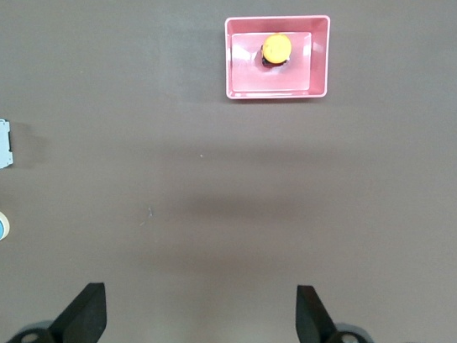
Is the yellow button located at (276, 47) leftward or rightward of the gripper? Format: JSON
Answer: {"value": "right"}
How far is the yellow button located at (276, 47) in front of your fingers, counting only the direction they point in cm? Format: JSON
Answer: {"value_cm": 29.5}
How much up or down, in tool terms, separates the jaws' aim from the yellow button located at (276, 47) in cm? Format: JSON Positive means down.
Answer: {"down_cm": -19.8}
